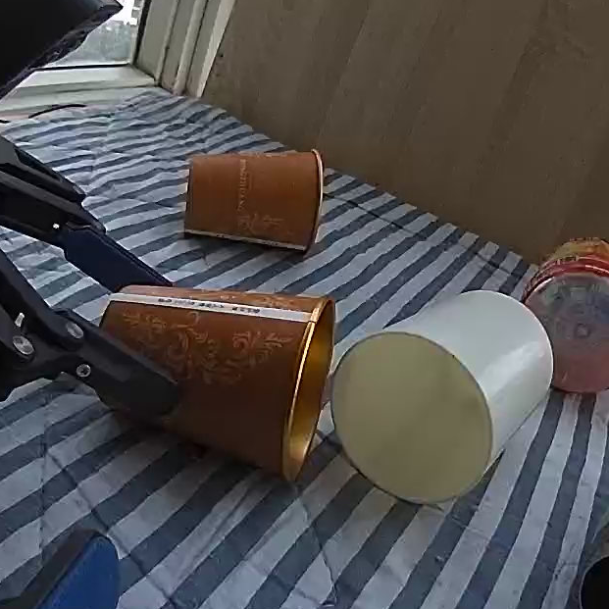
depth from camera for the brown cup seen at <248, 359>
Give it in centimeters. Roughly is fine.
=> About 20 centimeters.
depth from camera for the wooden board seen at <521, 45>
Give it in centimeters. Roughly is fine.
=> About 48 centimeters.
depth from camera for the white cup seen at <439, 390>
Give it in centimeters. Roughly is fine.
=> About 22 centimeters.
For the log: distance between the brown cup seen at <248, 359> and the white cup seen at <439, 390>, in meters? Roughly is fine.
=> About 0.07 meters.
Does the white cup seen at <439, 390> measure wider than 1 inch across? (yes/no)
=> Yes.
